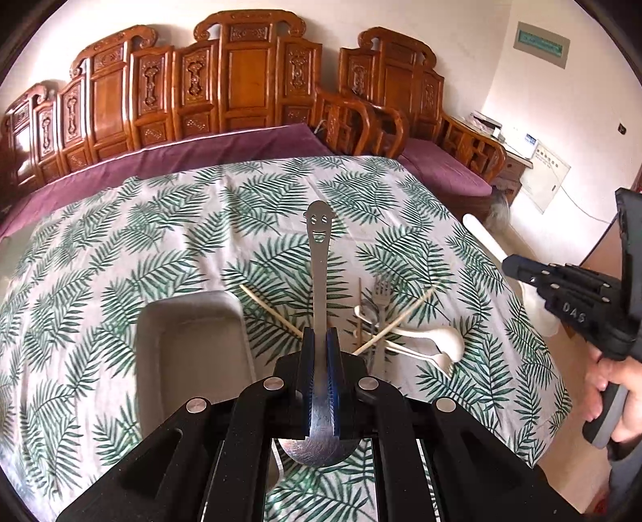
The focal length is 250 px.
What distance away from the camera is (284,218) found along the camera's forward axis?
1.398 ft

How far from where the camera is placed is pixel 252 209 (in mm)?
434

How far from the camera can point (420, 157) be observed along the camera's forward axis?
99.1cm

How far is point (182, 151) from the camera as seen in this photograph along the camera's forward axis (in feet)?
2.681

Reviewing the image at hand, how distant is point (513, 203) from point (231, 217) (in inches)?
73.66

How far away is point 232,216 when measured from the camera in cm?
41.1

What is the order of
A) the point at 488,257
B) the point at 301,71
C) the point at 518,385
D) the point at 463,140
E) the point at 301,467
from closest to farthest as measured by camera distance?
the point at 301,467
the point at 518,385
the point at 488,257
the point at 301,71
the point at 463,140

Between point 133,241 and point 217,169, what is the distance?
10.35 inches

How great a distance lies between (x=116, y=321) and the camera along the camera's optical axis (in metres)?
0.248

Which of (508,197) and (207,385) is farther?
(508,197)

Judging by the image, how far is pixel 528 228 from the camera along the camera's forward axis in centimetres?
130.6

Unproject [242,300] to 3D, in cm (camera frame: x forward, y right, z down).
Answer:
(30.6, -10.1, 5.1)

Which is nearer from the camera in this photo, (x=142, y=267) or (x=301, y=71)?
(x=142, y=267)

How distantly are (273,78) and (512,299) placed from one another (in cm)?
122.4

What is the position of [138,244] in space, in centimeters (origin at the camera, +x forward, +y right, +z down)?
(34.2, -31.1, -3.2)

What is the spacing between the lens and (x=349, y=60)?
0.963 m

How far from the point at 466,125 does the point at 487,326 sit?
1.407 m

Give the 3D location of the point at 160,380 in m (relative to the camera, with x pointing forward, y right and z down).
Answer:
(0.210, -0.178, 0.129)

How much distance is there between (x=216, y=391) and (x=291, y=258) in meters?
0.213

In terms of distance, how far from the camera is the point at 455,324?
0.326m

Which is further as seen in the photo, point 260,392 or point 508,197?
point 508,197

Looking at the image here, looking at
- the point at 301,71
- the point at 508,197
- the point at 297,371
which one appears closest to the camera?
the point at 297,371

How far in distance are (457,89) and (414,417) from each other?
192.2cm
